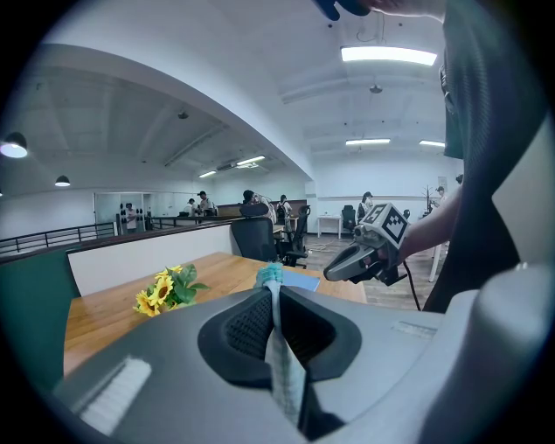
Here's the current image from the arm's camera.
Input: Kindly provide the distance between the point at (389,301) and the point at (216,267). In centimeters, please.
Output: Approx. 195 centimeters
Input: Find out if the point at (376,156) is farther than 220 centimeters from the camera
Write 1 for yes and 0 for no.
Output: 1
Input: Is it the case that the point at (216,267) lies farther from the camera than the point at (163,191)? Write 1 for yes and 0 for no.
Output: 0
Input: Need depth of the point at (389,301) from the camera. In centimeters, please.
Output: Approx. 119 centimeters
